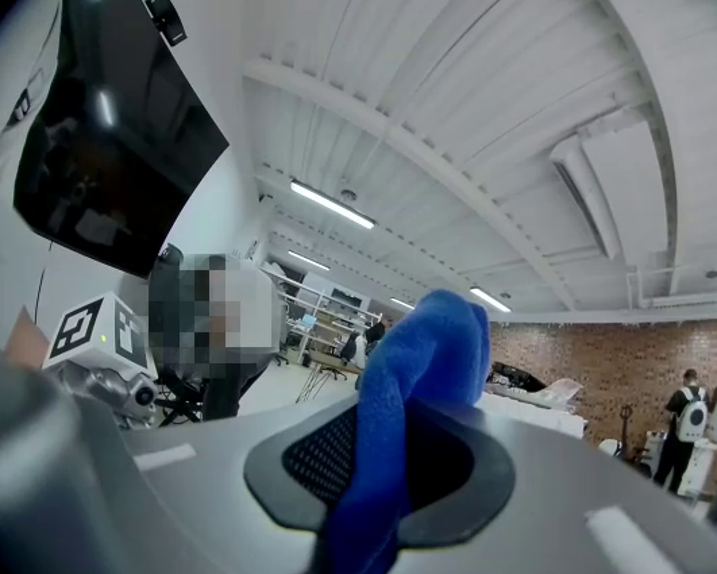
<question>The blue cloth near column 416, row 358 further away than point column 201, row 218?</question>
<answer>No.</answer>
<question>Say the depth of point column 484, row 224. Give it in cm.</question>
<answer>230.0</answer>
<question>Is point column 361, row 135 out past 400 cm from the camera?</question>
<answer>No.</answer>
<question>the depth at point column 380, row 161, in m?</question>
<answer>2.110</answer>
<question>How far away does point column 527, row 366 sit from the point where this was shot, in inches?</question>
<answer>120.5</answer>
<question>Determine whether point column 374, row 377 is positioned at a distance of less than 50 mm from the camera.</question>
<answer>No.</answer>
